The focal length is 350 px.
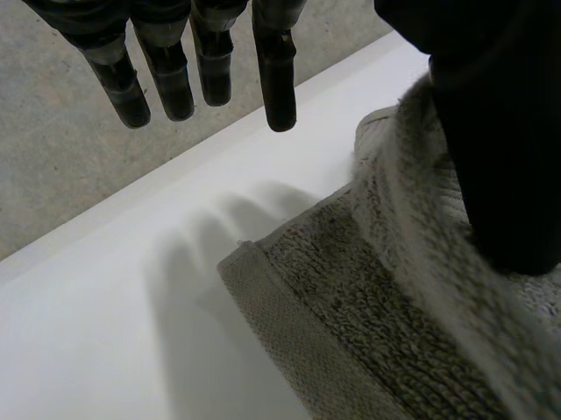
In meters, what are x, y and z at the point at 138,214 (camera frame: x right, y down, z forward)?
(-0.165, 0.002, 0.399)

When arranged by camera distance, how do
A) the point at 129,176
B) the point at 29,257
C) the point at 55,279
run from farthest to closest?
1. the point at 129,176
2. the point at 29,257
3. the point at 55,279

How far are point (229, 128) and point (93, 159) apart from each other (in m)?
0.197

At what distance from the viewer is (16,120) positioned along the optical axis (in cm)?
42.5

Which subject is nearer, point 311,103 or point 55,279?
point 55,279

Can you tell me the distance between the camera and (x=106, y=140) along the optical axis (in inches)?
18.66

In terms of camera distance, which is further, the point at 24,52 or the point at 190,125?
the point at 190,125

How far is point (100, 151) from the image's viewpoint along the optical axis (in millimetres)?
474

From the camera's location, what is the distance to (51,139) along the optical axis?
1.460 ft

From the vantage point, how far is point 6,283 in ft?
1.246

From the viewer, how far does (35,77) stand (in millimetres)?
423

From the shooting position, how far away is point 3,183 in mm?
433

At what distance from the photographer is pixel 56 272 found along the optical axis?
36.3 centimetres

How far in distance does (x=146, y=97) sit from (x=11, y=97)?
0.513ft

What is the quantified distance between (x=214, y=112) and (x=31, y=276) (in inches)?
12.75

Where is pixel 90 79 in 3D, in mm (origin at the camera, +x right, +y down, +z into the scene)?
(-251, -177, 450)

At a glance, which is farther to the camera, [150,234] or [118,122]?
[118,122]

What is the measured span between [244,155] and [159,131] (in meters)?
0.161

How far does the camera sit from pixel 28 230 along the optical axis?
45.6cm

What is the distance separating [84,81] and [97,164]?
10.9cm

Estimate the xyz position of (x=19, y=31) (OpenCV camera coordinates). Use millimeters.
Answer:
(-312, -217, 407)

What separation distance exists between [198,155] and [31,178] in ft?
0.711

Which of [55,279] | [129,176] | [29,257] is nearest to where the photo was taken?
[55,279]
